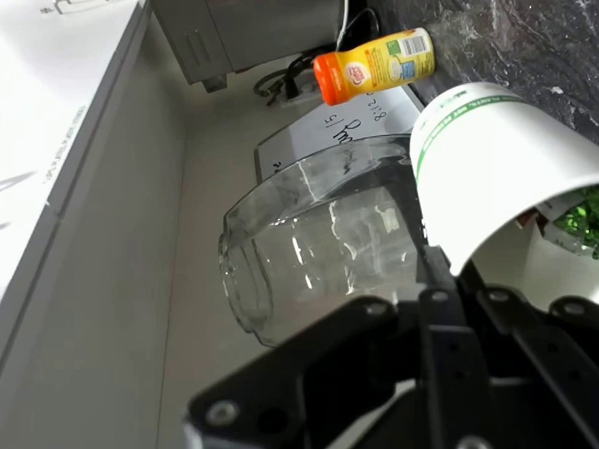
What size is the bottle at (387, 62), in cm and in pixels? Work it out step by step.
Real size: about 16.8 cm
Opposite edges: (318, 82), (432, 49)
Size in the image = sqrt((432 - 318)^2 + (82 - 49)^2) = 119 px
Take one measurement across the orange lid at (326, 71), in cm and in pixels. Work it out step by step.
Real size: about 7.2 cm
Opposite edges: (322, 54), (335, 104)
Size in the image = sqrt((335 - 322)^2 + (104 - 54)^2) = 52 px
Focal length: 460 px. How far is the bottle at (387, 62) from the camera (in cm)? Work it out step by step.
Depth = focal length * real size / size in the image = 460 * 16.8 / 119 = 64.9 cm
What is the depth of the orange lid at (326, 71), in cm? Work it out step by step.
Depth = focal length * real size / size in the image = 460 * 7.2 / 52 = 63.7 cm
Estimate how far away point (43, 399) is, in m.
0.41
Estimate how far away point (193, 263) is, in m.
0.87
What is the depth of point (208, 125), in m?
1.22
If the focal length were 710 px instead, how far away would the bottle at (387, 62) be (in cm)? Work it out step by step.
Depth = focal length * real size / size in the image = 710 * 16.8 / 119 = 100.2 cm
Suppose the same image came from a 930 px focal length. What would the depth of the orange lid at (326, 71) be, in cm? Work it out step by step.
Depth = focal length * real size / size in the image = 930 * 7.2 / 52 = 128.8 cm
